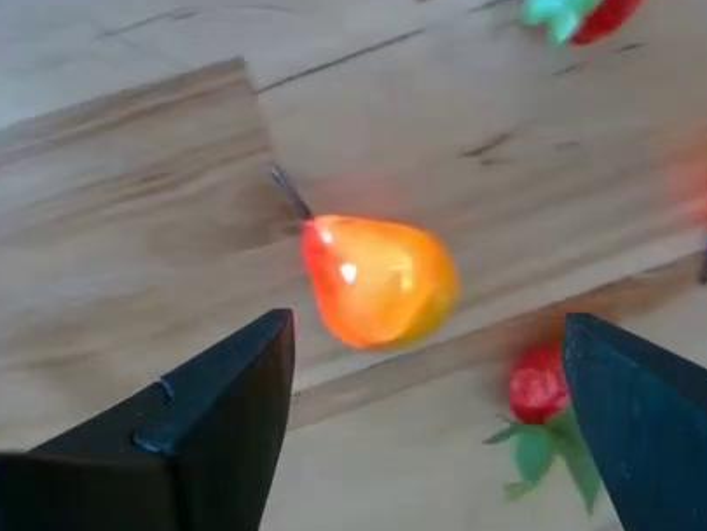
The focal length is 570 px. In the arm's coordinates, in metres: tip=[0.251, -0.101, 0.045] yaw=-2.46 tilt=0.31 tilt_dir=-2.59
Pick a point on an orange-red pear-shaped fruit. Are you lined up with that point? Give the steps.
Orange-red pear-shaped fruit: pixel (379, 262)
Where the gripper would land: (410, 318)
Offset right in the picture: about -0.005 m
Offset up in the picture: about 0.010 m
Picture right, in the arm's axes = (cos(yaw), sin(yaw)) = (cos(-2.46), sin(-2.46)) = (-0.777, -0.630)
Picture up, in the arm's axes = (-sin(yaw), cos(yaw)) = (0.630, -0.777)
Move = offset right * picture right + offset up * picture up = -0.005 * (-0.777, -0.630) + 0.010 * (0.630, -0.777) = (0.010, -0.005) m
Target = tip + move = (0.251, -0.101) + (0.010, -0.005) = (0.261, -0.106) m
Length of the move = sqrt(0.010^2 + (-0.005)^2) = 0.011 m
Lined up (within 0.02 m)? 0.011 < 0.02, so yes
